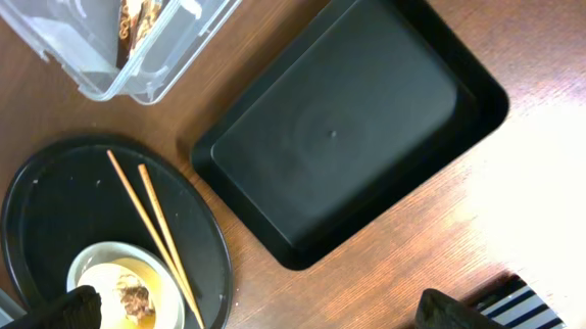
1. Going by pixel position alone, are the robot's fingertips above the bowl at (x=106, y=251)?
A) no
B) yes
A)
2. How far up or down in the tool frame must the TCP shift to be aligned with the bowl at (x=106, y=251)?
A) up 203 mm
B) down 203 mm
B)
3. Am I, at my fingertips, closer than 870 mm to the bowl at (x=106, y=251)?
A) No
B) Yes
B)
